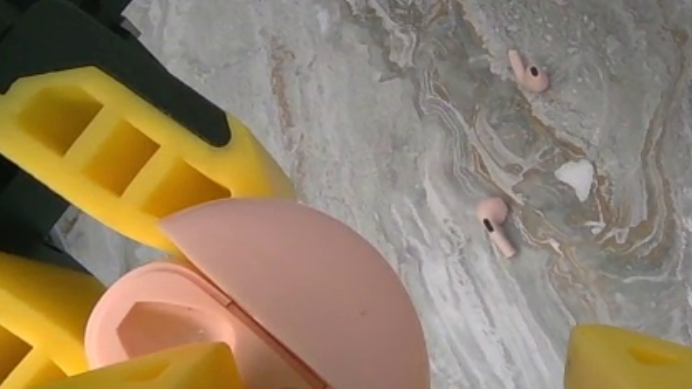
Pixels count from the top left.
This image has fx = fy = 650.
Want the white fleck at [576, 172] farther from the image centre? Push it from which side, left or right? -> Left.
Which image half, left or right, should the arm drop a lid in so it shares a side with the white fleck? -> Right.
